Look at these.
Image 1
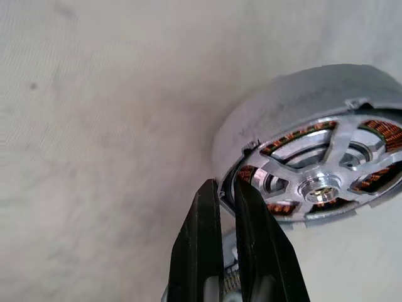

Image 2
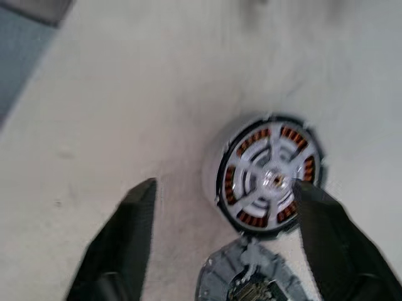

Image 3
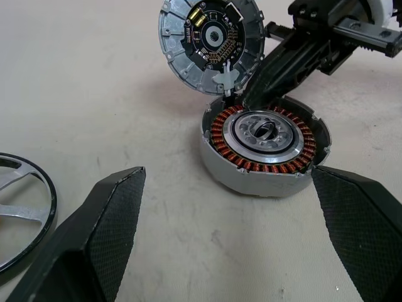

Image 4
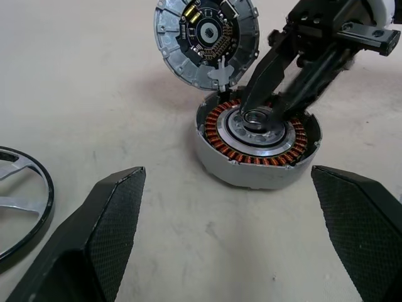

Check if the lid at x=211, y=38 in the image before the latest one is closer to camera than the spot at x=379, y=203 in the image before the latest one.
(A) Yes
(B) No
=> (B)
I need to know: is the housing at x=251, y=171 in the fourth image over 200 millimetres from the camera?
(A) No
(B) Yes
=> (A)
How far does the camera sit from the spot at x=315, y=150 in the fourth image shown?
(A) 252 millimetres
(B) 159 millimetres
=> (B)
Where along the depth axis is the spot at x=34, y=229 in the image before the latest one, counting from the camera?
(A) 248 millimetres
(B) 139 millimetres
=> (B)
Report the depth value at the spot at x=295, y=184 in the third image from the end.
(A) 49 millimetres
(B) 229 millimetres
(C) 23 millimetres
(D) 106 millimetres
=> (D)
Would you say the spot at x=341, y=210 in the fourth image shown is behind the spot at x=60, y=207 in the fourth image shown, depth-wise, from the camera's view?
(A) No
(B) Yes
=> (A)
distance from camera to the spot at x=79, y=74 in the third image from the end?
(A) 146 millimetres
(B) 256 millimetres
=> (A)
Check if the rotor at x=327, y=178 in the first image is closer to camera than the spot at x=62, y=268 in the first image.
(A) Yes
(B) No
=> (A)
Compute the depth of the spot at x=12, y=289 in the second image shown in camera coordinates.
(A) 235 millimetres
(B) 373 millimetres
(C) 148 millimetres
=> (C)
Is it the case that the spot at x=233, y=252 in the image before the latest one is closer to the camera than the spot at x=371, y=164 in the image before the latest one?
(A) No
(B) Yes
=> (B)
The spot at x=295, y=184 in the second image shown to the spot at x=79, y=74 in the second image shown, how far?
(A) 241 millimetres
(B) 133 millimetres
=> (B)
